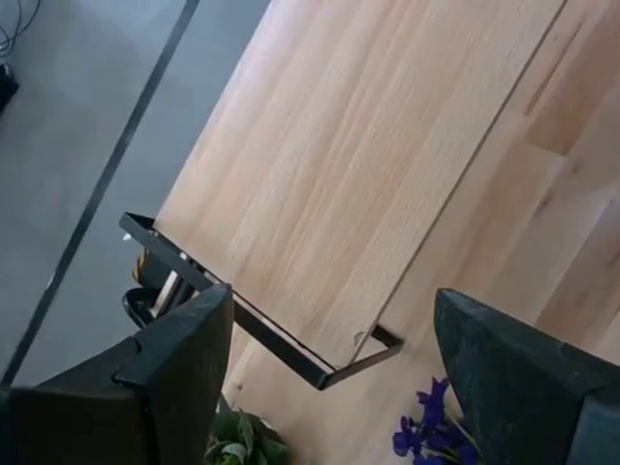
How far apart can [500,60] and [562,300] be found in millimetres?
206

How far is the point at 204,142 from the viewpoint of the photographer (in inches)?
13.08

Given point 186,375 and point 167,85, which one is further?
point 167,85

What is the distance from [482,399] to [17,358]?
2.442m

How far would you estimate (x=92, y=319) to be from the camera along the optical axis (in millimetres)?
1794

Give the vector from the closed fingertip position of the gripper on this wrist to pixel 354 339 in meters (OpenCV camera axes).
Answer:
(0.019, 0.046, 0.148)

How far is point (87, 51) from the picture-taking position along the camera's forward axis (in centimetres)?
206.4

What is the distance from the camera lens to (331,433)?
40.5cm

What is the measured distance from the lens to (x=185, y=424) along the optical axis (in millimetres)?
74

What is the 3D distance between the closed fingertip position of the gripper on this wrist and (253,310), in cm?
17.1

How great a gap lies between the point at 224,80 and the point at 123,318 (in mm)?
1057

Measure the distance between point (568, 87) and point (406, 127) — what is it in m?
0.200

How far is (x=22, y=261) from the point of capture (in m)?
2.055

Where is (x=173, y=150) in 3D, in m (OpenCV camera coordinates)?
(-0.567, -0.340, 1.728)

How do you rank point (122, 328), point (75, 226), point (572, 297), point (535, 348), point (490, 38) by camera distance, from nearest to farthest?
point (535, 348)
point (490, 38)
point (572, 297)
point (122, 328)
point (75, 226)

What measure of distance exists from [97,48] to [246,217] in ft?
7.187

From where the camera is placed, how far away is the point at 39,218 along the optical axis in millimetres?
2045

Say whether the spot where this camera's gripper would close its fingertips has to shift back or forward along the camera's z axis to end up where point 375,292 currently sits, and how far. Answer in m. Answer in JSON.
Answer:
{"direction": "forward", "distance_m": 0.147}

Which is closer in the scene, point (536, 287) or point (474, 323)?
point (474, 323)

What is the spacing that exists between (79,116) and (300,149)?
2.121m

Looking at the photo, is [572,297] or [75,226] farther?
[75,226]

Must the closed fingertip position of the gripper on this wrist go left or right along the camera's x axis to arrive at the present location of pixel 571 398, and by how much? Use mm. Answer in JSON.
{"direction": "right", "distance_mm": 30}

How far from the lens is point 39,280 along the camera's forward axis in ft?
6.491

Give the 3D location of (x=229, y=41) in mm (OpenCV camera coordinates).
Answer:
(-327, -769, 1683)

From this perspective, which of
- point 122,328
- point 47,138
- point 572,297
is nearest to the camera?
point 572,297

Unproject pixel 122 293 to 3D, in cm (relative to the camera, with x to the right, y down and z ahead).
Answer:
(-79.2, 25.9, 174.0)

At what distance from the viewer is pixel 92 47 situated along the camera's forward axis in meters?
2.053
